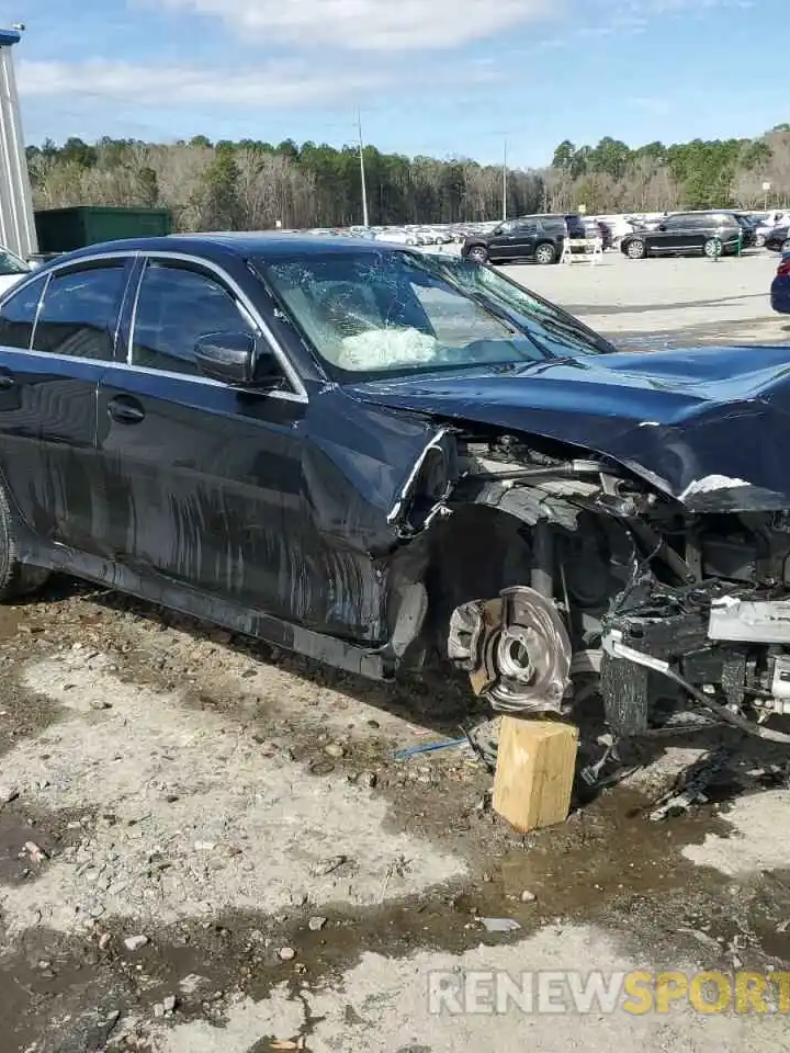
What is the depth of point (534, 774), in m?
3.566
